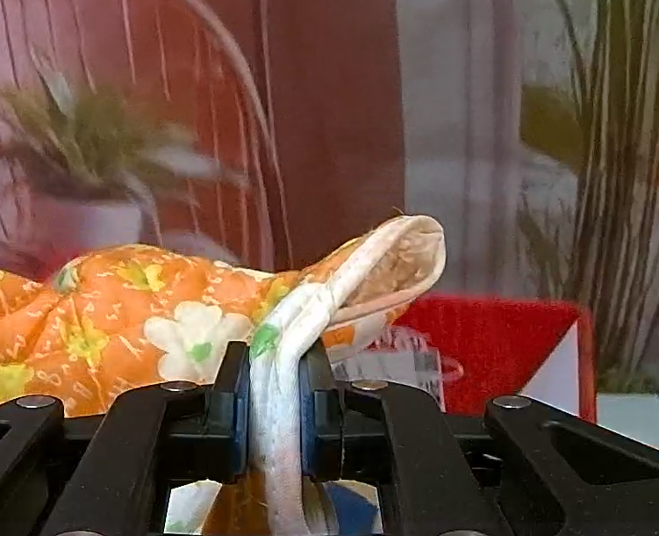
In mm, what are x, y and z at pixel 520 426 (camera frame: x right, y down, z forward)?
(26, 22, 86)

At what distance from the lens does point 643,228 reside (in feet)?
1.591

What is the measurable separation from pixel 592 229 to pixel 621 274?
0.049 meters

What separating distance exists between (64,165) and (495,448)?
62.8 centimetres

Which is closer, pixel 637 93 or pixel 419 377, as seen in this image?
pixel 419 377

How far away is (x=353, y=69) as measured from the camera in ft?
1.635

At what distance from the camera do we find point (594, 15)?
0.421 meters

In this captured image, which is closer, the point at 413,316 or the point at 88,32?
the point at 413,316

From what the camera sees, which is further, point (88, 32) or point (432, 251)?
point (88, 32)

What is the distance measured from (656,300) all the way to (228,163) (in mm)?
394

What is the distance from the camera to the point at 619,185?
0.477m

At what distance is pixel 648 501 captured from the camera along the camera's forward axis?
6.3cm

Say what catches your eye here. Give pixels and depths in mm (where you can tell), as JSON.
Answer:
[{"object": "cloth", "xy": [94, 316]}, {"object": "box", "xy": [489, 335], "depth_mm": 329}]

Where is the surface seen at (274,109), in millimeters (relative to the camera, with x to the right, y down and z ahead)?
(-46, -132, 535)

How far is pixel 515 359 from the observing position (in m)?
0.330

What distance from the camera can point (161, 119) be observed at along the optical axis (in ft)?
1.867

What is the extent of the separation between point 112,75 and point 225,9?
0.133 m

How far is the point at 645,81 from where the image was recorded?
42.7cm
